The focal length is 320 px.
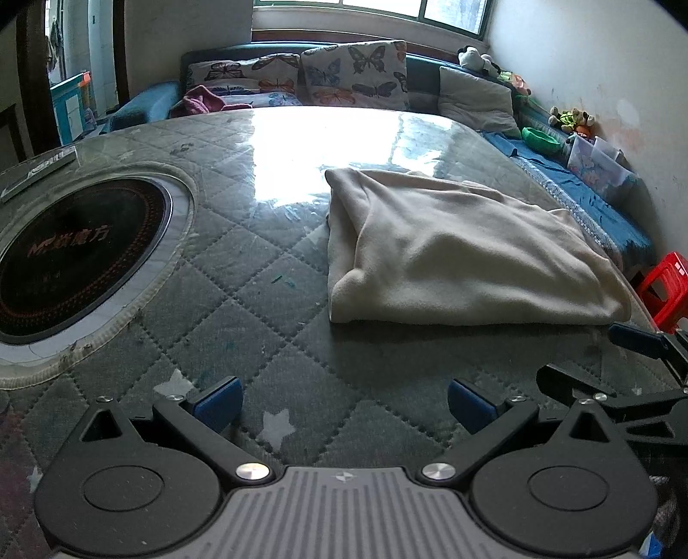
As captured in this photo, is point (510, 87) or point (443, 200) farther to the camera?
point (510, 87)

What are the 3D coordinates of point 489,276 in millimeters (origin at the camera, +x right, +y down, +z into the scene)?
(96, -18, 199)

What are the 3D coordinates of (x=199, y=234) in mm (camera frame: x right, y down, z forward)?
(-112, -53, 223)

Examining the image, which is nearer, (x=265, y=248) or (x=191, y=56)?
(x=265, y=248)

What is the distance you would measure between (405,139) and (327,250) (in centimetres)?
29.4

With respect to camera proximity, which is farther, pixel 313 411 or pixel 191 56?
pixel 191 56

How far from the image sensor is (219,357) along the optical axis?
0.520ft

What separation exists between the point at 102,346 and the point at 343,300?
0.487 ft

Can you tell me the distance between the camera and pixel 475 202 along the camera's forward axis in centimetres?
24.8

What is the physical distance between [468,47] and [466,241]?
7.823ft

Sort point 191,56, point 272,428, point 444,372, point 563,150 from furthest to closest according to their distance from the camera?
1. point 563,150
2. point 191,56
3. point 444,372
4. point 272,428

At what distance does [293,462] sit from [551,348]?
0.184 metres

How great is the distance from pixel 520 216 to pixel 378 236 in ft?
0.536

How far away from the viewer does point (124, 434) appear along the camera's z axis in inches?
2.48

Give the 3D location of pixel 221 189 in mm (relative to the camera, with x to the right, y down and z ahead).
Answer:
(-116, -107, 270)

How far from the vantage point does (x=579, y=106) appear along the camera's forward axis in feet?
4.573

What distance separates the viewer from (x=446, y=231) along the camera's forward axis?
205mm

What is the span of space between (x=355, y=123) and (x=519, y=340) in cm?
40.1

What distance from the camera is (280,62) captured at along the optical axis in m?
1.292

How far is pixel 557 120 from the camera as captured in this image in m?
1.504

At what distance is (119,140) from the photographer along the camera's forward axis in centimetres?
36.0

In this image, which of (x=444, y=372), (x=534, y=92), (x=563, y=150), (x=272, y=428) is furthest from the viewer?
(x=534, y=92)

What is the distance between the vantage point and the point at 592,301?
0.215 metres
